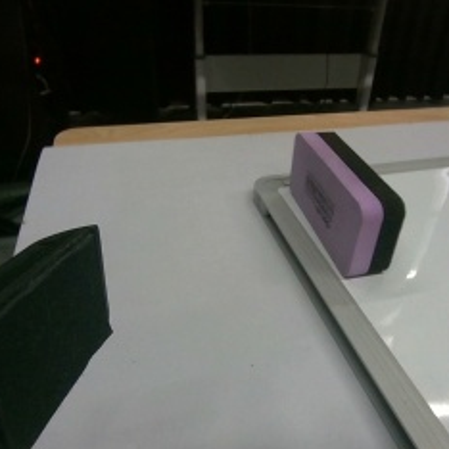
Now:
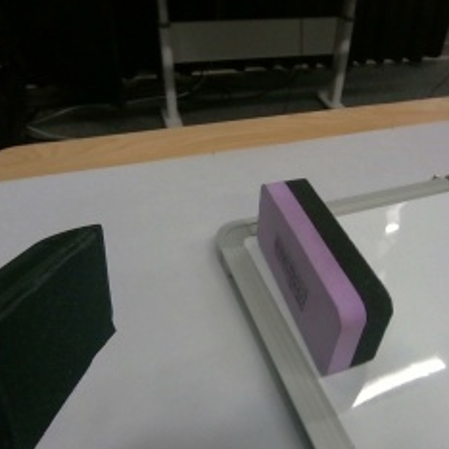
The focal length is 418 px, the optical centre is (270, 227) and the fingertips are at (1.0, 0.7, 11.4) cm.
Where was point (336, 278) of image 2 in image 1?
[359, 188]
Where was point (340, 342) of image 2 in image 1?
[361, 235]
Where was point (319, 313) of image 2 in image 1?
[343, 220]
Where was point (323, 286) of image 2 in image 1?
[348, 192]
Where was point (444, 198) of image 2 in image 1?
out of view
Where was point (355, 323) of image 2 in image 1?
[375, 217]
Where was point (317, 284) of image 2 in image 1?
[343, 193]
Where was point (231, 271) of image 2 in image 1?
[267, 208]
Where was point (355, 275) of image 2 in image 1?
[374, 187]
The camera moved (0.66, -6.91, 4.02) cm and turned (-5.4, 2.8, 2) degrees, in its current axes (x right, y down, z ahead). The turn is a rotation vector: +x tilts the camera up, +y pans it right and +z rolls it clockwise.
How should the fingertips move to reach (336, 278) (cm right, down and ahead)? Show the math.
Same point in image 1: (359, 188)
Lens distortion: small
Without the rotation = (359, 188) rotated by (5.4, -2.8, -2) degrees = (337, 146)
Shift in y = 146 − 278 = -132 px
Pixels from centre = 146 − 227 = -81 px
Depth = (focal length × move down − pixels from centre × move ahead) / shift = (418 × (-6.91) − (-81) × 4.02) / (-132) = (-2888.38 − (-325.62)) / (-132) = -2562.76 / (-132) = 19.4 cm
Right of the camera = (x − centre x) × depth / focal length = (336 − 270) × 19.4 / 418 = 3.1 cm
Down from the camera = (y − centre y) × depth / focal length = (278 − 227) × 19.4 / 418 = 2.4 cm
Offset = (right, down, depth) − fingertips = (3.1, 2.4, 19.4) − (1.0, 0.7, 11.4) = (2.1, 1.7, 8.0) cm
Between the fingers? no
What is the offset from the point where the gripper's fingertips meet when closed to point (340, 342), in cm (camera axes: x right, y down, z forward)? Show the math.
Same point in image 1: (361, 235)
Lens distortion: small
Without the rotation = (361, 235) rotated by (5.4, -2.8, -2) degrees = (340, 193)
Shift in y = 193 − 342 = -149 px
Pixels from centre = 193 − 227 = -34 px
Depth = (focal length × move down − pixels from centre × move ahead) / shift = (418 × (-6.91) − (-34) × 4.02) / (-149) = (-2888.38 − (-136.68)) / (-149) = -2751.7 / (-149) = 18.5 cm
Right of the camera = (x − centre x) × depth / focal length = (340 − 270) × 18.5 / 418 = 3.1 cm
Down from the camera = (y − centre y) × depth / focal length = (342 − 227) × 18.5 / 418 = 5.1 cm
Offset = (right, down, depth) − fingertips = (3.1, 5.1, 18.5) − (1.0, 0.7, 11.4) = (2.1, 4.4, 7.1) cm
Between the fingers? no
